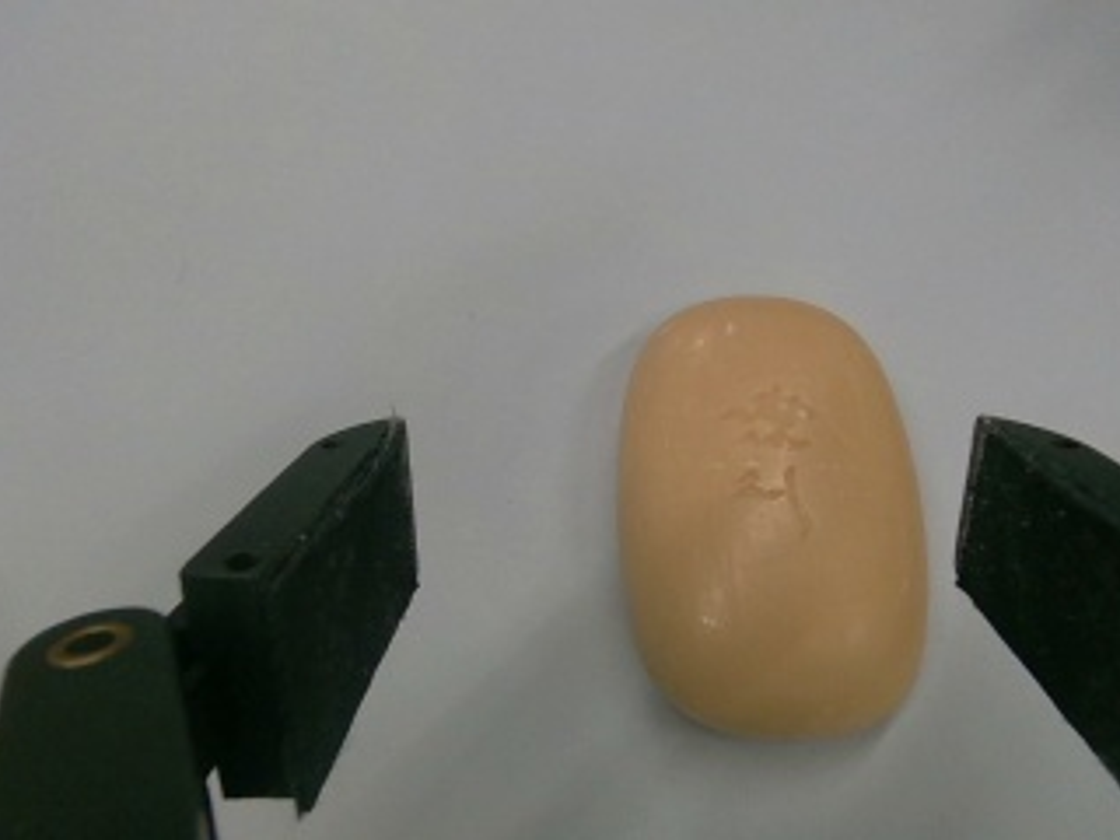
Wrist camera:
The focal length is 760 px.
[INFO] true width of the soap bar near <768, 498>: 5.6 centimeters
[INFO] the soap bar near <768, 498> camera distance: 13.9 centimeters
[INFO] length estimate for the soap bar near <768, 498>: 8.7 centimeters
